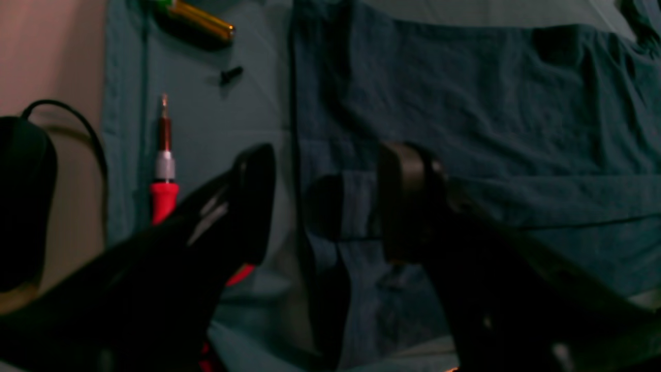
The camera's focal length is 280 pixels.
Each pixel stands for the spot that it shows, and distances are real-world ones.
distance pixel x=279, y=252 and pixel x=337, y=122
10.9 centimetres.
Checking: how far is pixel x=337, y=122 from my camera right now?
22.1 centimetres.
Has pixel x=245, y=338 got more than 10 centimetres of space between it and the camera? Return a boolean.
True
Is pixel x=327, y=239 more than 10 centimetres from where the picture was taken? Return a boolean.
True
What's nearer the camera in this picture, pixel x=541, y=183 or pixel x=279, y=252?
Pixel x=279, y=252.
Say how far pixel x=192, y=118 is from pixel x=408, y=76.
17.4 centimetres.
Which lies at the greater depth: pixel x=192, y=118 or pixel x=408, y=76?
Pixel x=408, y=76.
